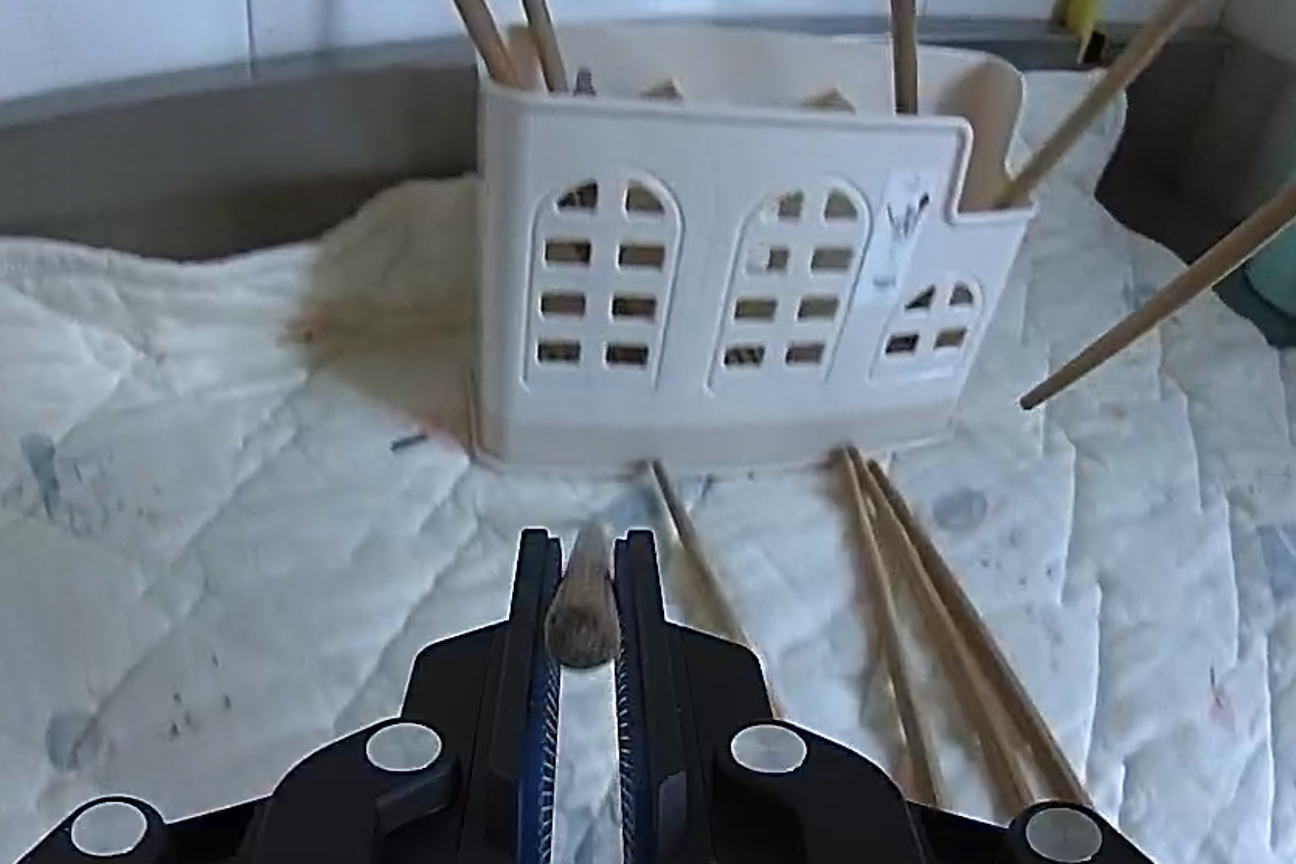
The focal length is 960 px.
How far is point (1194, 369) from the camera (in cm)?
41.5
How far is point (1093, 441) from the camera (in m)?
0.371
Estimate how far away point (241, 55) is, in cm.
33.4
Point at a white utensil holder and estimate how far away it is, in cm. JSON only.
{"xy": [742, 270], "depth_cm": 29.3}
